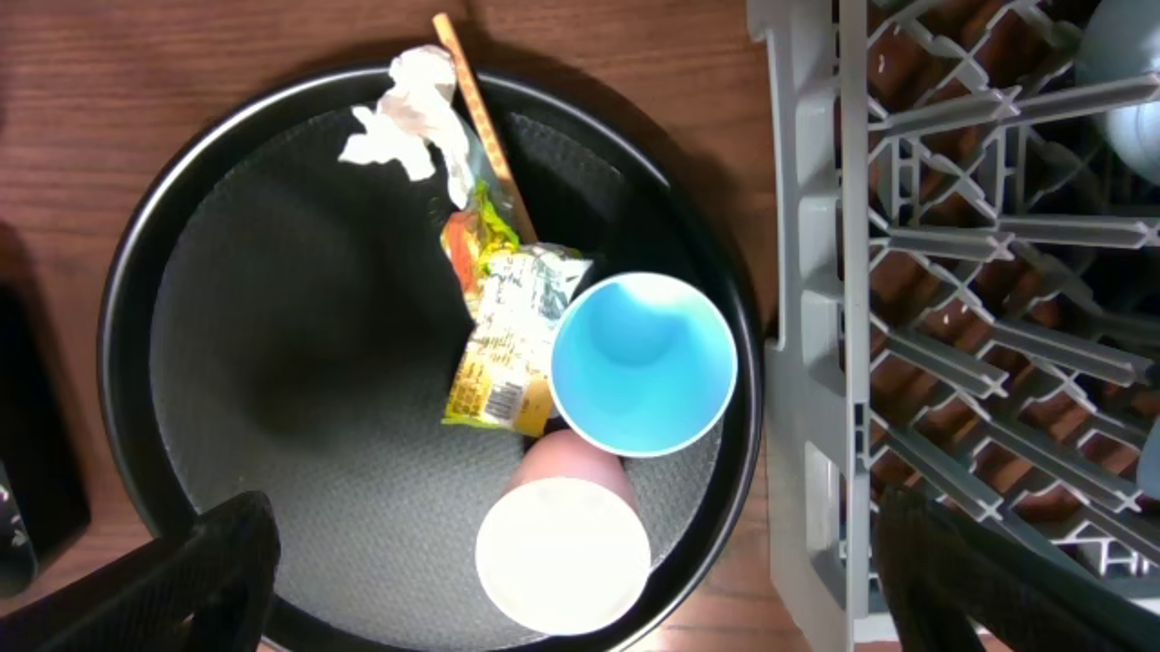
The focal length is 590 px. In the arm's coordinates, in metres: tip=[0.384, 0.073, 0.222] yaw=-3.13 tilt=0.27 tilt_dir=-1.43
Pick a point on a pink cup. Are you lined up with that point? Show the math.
Pink cup: pixel (562, 544)
Going straight down, the gripper lands at: (591, 324)
Gap right in the image: about -0.011 m
Gap up in the image: about -0.087 m
Image right, in the arm's axes = (cos(yaw), sin(yaw)) = (cos(-3.13), sin(-3.13)) = (-1.000, -0.012)
Image up, in the arm's axes = (-sin(yaw), cos(yaw)) = (0.012, -1.000)
Move = gap right * image right + gap up * image up = -0.011 * (-1.000, -0.012) + (-0.087) * (0.012, -1.000) = (0.010, 0.087) m
Target = tip + move = (0.384, 0.073) + (0.010, 0.087) = (0.394, 0.160) m
Distance to move = sqrt(0.010^2 + 0.087^2) = 0.088 m
Lined up (within 0.02 m)? 0.088 >= 0.02, so no
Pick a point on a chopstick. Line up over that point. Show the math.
Chopstick: pixel (444, 29)
Going straight down, the gripper lands at: (591, 324)
Gap right in the image: about -0.068 m
Gap up in the image: about 0.139 m
Image right, in the arm's axes = (cos(yaw), sin(yaw)) = (cos(-3.13), sin(-3.13)) = (-1.000, -0.012)
Image up, in the arm's axes = (-sin(yaw), cos(yaw)) = (0.012, -1.000)
Move = gap right * image right + gap up * image up = -0.068 * (-1.000, -0.012) + 0.139 * (0.012, -1.000) = (0.070, -0.138) m
Target = tip + move = (0.384, 0.073) + (0.070, -0.138) = (0.454, -0.065) m
Distance to move = sqrt(0.070^2 + (-0.138)^2) = 0.155 m
Lined up before moving (within 0.02 m)? 0.155 >= 0.02, so no
